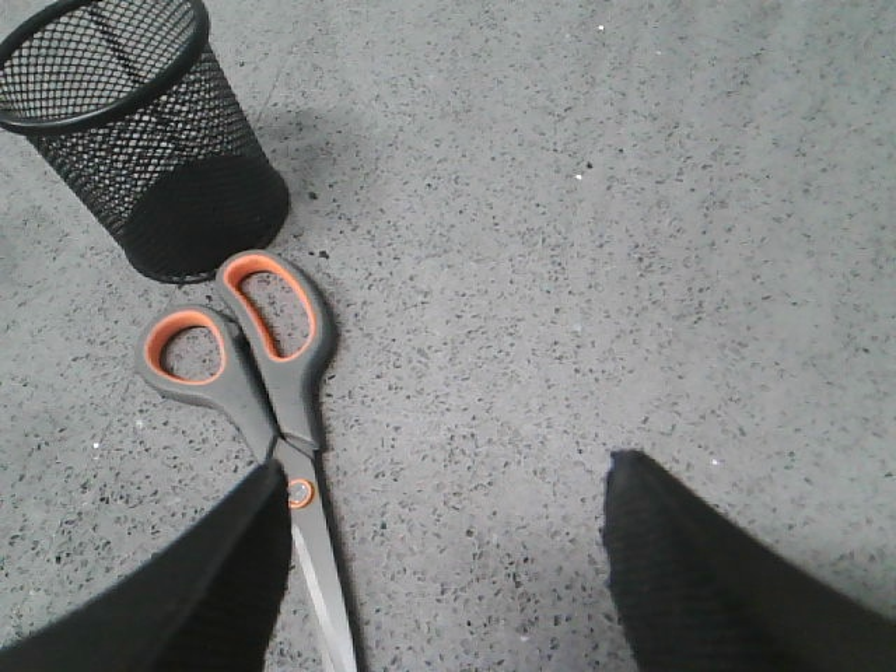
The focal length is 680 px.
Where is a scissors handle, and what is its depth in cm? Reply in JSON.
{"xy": [290, 374], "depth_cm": 27.2}
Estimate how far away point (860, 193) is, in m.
0.289
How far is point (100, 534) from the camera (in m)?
0.259
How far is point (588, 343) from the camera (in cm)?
27.0
